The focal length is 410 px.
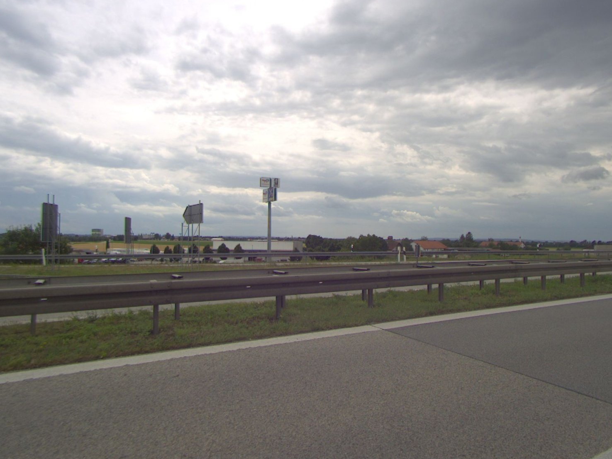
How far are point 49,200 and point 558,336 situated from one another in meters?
23.9

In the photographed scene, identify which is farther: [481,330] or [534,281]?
[534,281]

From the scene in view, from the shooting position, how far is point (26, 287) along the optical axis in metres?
5.46

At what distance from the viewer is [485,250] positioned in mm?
38872

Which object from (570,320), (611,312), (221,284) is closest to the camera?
(221,284)

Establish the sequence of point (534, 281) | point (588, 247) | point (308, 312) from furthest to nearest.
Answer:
point (588, 247)
point (534, 281)
point (308, 312)

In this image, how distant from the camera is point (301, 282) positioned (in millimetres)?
6661

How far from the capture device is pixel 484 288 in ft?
33.9

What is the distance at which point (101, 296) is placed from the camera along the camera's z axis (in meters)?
5.01

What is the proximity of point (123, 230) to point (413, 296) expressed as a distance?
28.3 metres

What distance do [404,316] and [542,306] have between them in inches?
130

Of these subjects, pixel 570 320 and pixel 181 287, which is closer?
pixel 181 287

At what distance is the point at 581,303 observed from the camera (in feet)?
28.9

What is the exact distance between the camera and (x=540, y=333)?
6.09m

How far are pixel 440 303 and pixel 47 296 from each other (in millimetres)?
6574

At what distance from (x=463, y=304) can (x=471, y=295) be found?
3.00 feet

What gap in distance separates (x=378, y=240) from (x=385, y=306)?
41.4 metres

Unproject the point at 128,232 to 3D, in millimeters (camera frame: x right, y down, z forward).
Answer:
(-14433, 218, 32474)

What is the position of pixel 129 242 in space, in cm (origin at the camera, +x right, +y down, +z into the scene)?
(-1398, 97, 3180)

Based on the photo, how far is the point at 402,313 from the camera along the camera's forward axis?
712 cm

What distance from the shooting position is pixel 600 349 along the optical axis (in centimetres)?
539

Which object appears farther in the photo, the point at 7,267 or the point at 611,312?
the point at 611,312

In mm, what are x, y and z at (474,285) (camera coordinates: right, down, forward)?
(4360, 1404, 10799)
